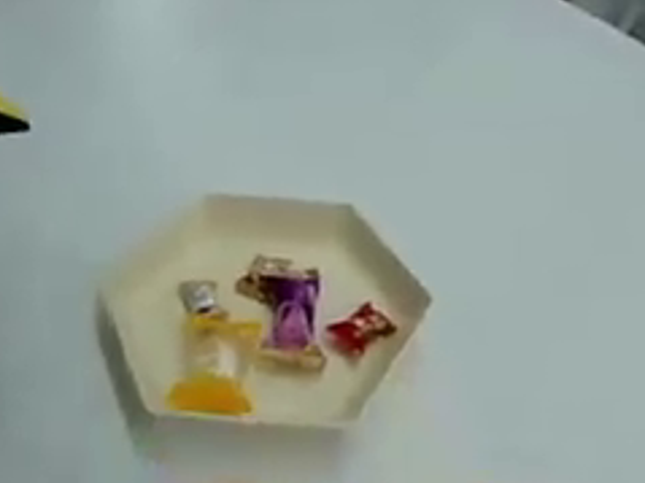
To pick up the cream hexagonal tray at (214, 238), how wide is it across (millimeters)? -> 213 millimeters
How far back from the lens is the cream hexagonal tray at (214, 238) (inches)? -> 16.9 inches
